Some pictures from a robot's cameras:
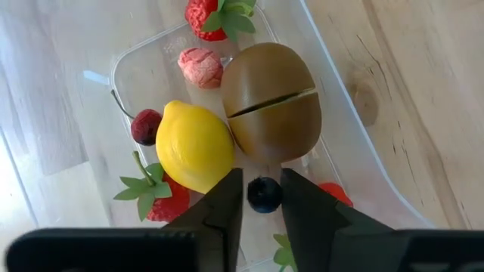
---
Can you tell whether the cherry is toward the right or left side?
left

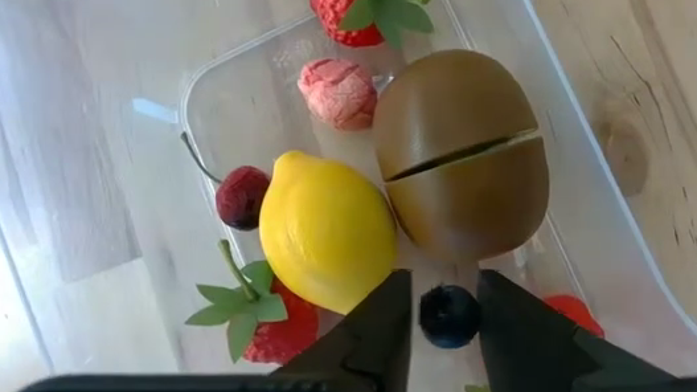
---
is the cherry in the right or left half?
left

